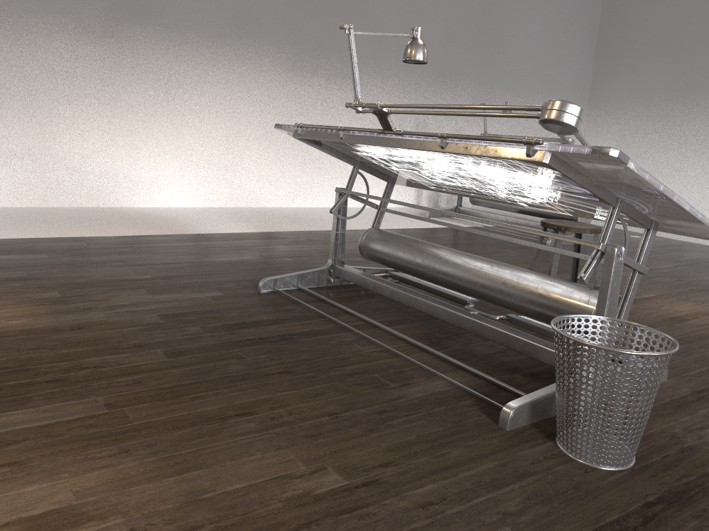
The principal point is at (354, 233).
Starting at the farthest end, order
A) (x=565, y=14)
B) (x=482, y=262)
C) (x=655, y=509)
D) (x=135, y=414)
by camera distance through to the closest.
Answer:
(x=565, y=14) > (x=482, y=262) > (x=135, y=414) > (x=655, y=509)

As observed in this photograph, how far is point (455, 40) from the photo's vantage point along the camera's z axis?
8191mm

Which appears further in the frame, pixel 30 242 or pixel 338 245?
pixel 30 242

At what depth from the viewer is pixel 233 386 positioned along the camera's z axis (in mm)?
2103

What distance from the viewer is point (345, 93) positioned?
7.33m

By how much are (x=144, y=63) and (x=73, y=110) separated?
80 cm

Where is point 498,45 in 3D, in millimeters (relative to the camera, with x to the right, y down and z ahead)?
(2030, -2663, 8664)

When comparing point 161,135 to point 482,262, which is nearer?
point 482,262

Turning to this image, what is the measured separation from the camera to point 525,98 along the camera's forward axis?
30.1ft

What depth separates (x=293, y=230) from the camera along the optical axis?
552 cm

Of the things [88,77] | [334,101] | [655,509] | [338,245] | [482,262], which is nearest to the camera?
[655,509]

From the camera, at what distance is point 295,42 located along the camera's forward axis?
6840mm

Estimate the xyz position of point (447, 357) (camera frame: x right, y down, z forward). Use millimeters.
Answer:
(382, 508, 2517)

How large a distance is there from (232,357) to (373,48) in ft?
19.1

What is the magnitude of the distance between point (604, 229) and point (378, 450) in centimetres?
113

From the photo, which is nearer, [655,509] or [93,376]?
[655,509]

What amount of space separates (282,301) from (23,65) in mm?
3790

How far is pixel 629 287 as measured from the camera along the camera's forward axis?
2.37 meters

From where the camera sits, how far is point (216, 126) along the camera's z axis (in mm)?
6480

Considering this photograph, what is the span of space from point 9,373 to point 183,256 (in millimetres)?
2039

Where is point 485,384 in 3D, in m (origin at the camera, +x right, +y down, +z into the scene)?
(0.49, 0.57, 2.31)

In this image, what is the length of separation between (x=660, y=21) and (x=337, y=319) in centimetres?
844

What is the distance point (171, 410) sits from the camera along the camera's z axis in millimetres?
1898
